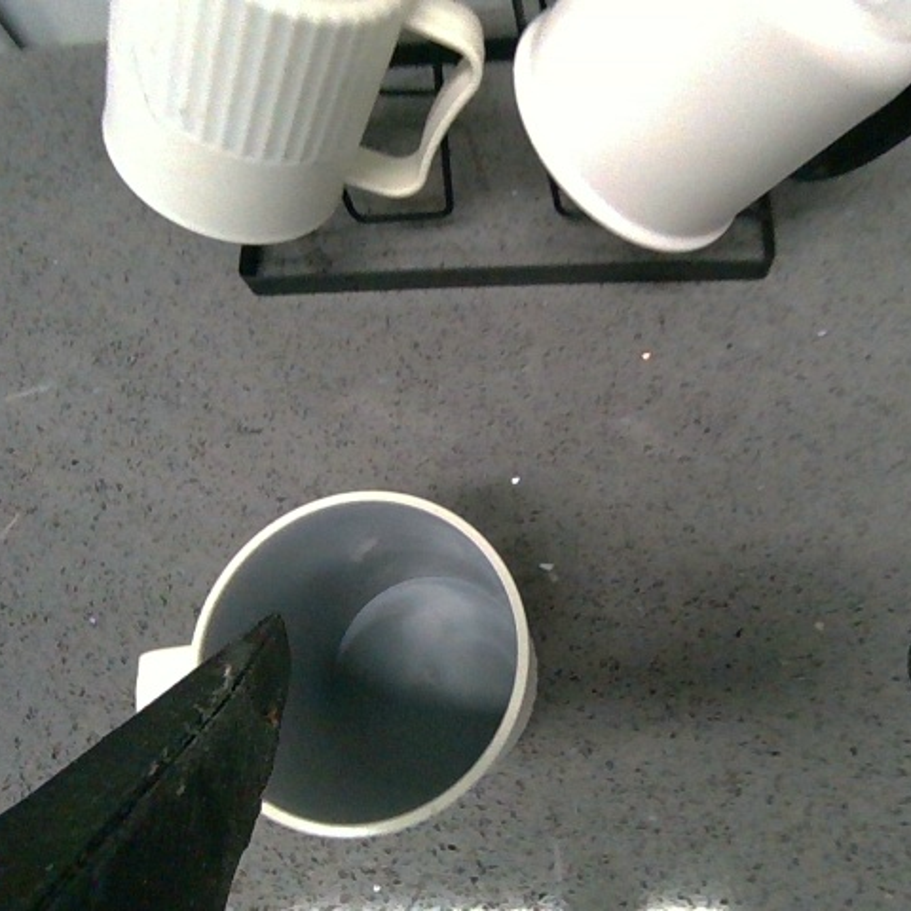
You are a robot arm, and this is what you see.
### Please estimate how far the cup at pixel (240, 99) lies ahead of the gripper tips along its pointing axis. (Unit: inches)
6.1

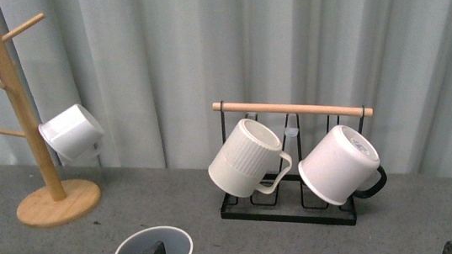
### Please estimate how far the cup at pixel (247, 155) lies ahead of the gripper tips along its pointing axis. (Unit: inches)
14.0

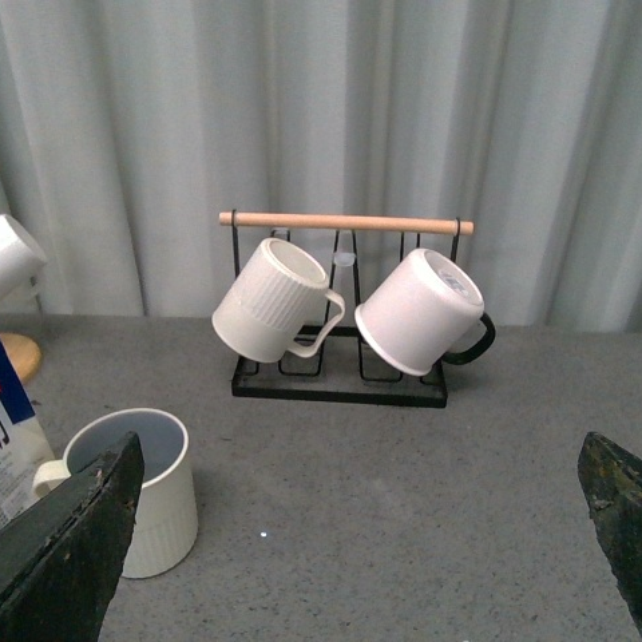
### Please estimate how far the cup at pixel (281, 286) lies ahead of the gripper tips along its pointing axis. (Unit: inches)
14.0

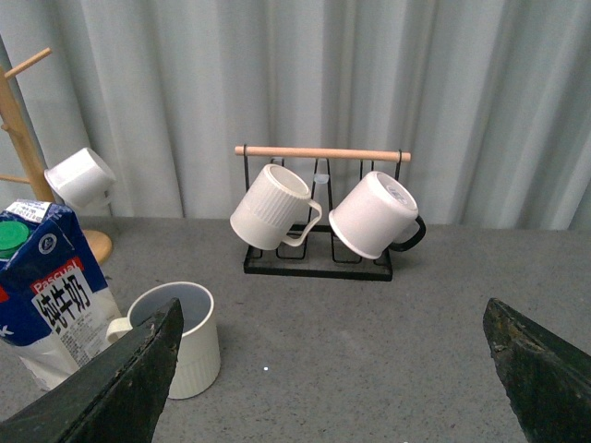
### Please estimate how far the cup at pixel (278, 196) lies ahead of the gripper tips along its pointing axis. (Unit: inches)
14.0

